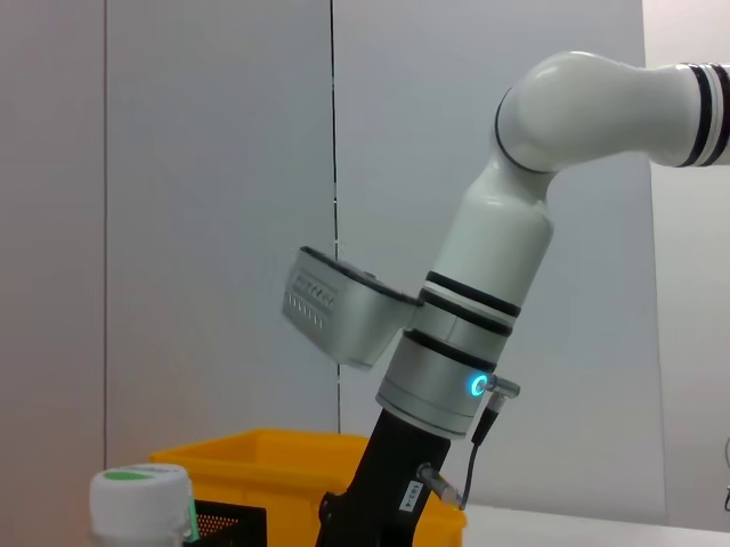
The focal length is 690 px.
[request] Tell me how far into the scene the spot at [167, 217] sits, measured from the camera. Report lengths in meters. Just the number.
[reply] 0.667
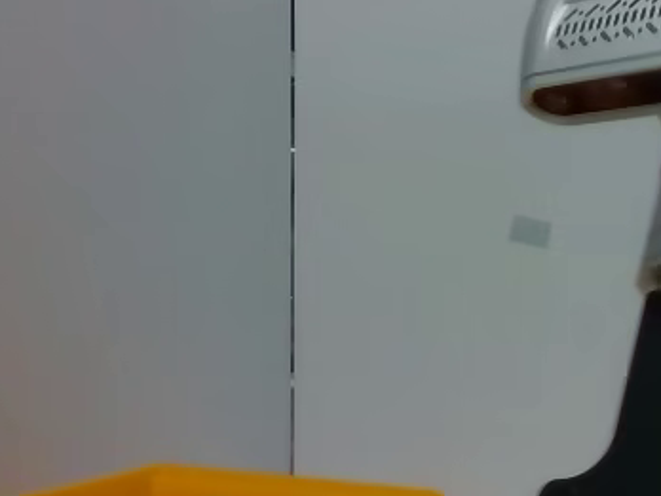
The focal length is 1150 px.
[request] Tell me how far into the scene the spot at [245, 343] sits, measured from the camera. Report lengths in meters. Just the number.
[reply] 0.865
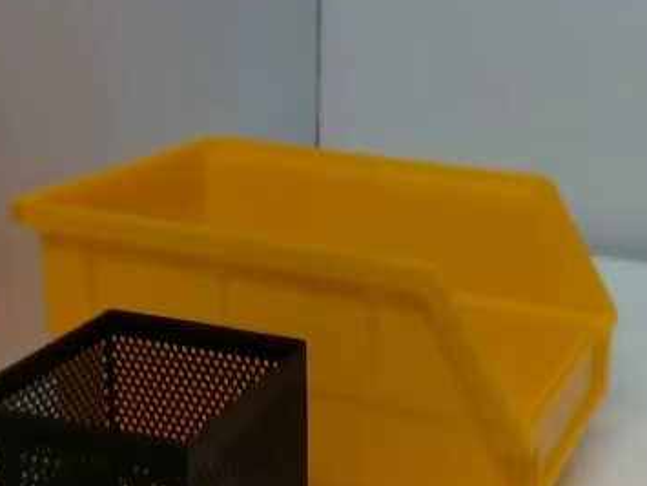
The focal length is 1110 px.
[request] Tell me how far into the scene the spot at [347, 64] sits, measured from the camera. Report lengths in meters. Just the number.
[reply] 0.810
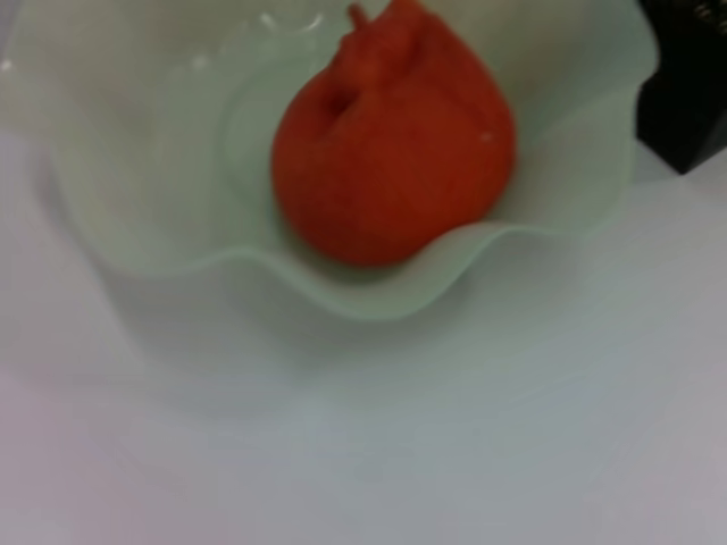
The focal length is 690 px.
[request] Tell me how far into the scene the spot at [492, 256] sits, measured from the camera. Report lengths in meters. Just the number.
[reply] 0.276
